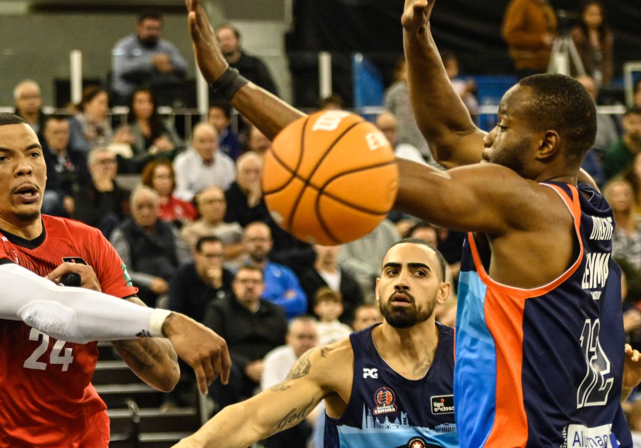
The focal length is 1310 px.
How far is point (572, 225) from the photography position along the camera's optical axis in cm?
472

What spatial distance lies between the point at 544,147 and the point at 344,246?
872 centimetres

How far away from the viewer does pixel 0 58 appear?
16667mm

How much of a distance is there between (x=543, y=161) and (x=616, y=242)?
374 inches

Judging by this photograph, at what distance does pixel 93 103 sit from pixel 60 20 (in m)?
5.47

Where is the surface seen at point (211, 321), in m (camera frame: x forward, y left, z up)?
(11.59, 0.97, -0.86)

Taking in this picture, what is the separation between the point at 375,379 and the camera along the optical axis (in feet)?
20.5

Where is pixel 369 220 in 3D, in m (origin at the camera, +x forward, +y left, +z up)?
(4.23, -0.16, 0.01)

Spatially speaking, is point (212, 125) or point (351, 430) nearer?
point (351, 430)

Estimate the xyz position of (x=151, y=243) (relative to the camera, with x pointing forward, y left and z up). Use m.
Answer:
(12.76, 1.66, -0.19)

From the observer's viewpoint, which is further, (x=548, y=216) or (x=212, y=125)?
(x=212, y=125)

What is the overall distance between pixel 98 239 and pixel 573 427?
7.60 feet

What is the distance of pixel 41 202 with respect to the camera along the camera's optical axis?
555 centimetres

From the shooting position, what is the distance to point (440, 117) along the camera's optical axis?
560 centimetres

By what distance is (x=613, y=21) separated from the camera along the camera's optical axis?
19.2m

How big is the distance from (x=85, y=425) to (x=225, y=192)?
844cm

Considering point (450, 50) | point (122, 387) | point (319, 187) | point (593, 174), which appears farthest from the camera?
point (450, 50)

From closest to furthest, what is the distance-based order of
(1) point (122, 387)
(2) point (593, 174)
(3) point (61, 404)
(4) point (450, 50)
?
(3) point (61, 404) → (1) point (122, 387) → (2) point (593, 174) → (4) point (450, 50)

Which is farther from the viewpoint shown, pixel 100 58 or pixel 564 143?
pixel 100 58

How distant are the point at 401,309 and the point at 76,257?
160cm

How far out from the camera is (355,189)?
4.21 meters

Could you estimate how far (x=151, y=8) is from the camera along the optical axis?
2022 cm

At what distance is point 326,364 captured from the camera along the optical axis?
244 inches
